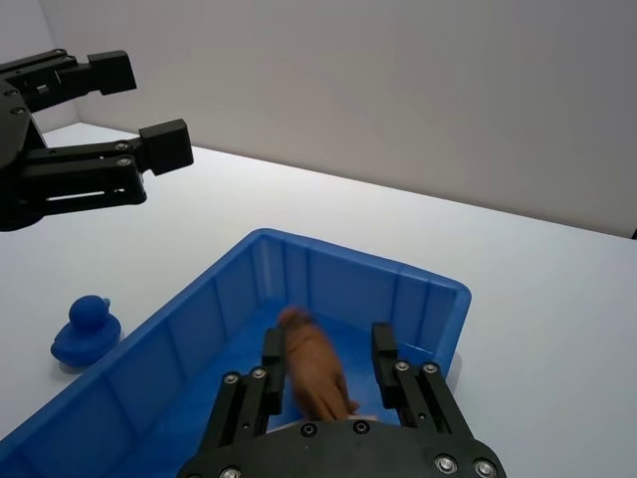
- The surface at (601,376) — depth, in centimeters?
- Roughly 29.5 centimeters from the viewpoint.
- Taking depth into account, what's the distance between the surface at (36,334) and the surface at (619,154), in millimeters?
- Roughly 596 millimeters.
